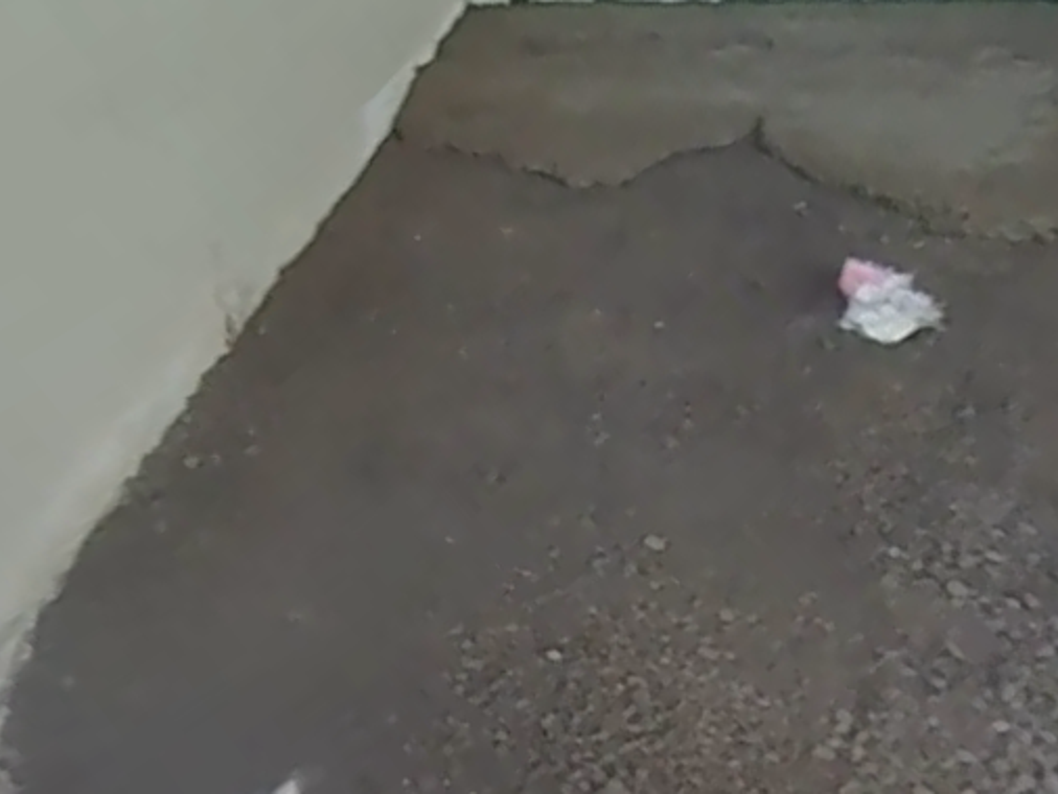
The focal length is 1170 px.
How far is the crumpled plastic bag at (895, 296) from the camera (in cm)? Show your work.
Edges: (839, 320), (941, 320)
True size ≈ 12.2 cm
Size in pixels = 941 − 839 = 102 px
Distance from the camera = focal length × true size / size in pixels = 1170 × 12.2 / 102 = 139.9 cm
